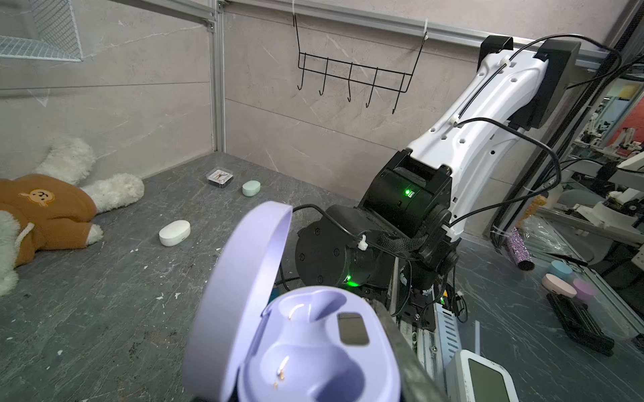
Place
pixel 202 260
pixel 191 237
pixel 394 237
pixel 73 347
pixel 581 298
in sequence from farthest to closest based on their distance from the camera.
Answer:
pixel 581 298
pixel 191 237
pixel 202 260
pixel 73 347
pixel 394 237

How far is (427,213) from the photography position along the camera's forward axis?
0.737ft

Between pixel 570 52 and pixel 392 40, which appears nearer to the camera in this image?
pixel 570 52

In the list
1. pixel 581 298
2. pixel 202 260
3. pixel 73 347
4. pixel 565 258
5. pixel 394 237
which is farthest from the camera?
pixel 565 258

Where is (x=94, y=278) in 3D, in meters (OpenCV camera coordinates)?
(-0.382, 0.140, 0.377)

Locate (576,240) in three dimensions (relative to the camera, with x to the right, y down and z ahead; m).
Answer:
(0.944, 0.177, 0.832)

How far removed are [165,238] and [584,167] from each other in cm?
97.8

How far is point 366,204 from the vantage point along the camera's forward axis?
0.885 ft

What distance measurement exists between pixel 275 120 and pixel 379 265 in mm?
693

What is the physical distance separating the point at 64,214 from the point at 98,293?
0.162 metres

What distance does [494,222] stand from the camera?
2.254 ft

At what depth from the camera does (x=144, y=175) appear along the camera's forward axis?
669 millimetres

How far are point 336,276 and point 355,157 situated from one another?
61.8 centimetres

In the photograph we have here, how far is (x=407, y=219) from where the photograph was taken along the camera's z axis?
0.232 m

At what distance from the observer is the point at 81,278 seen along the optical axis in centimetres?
37.3

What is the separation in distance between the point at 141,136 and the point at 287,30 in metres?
0.513

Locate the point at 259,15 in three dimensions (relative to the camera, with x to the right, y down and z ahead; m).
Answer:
(-0.192, -0.505, 0.694)

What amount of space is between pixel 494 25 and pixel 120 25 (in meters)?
0.873

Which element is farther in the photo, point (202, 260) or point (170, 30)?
point (170, 30)

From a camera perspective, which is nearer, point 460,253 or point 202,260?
point 202,260

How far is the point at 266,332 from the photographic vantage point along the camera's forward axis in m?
0.069

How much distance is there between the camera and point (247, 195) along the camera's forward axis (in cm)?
65.6

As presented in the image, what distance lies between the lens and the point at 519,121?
0.315 meters
